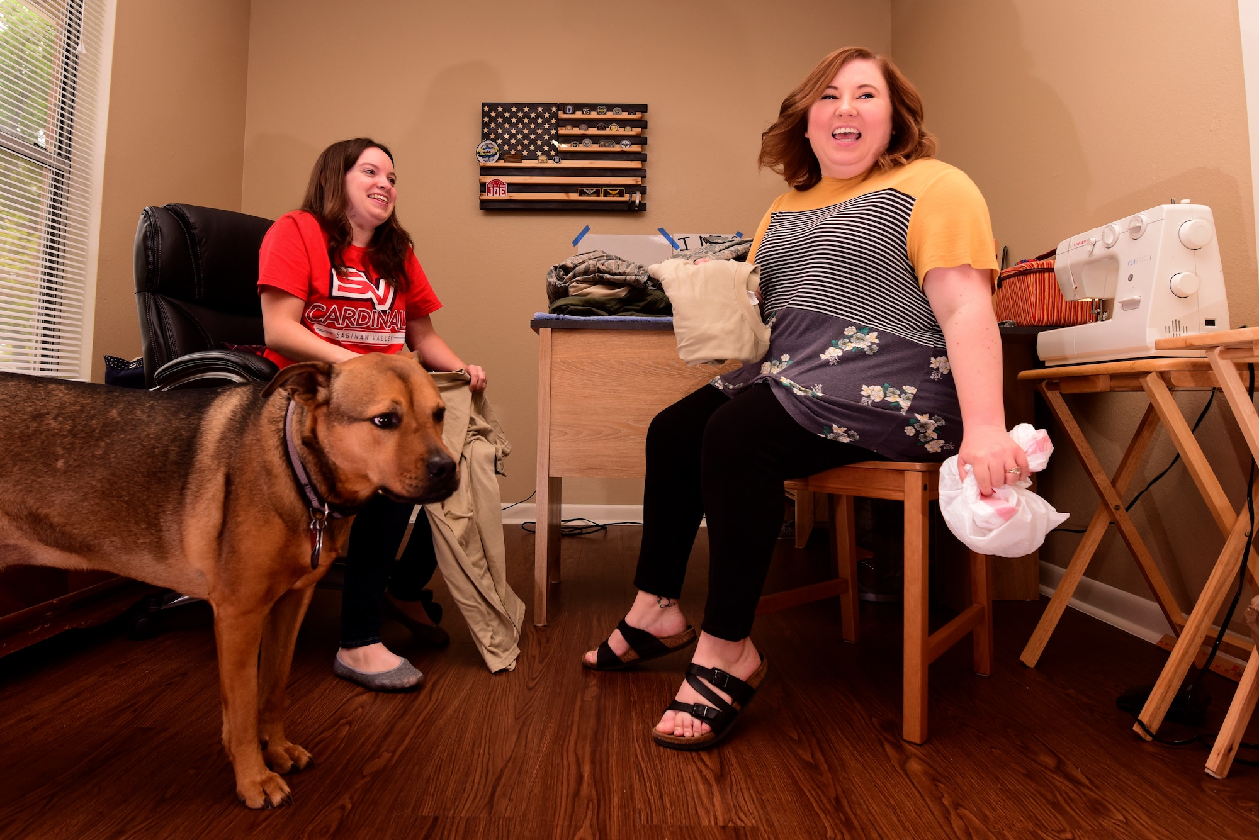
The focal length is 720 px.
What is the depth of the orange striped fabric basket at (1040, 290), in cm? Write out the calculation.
Edges: (993, 303), (1093, 303)
True span ≈ 26.0 cm
Span in the image = 1093 − 993 = 100 px
Distance = focal length × true span ÷ span in the image = 720 × 26.0 ÷ 100 = 187.2 cm
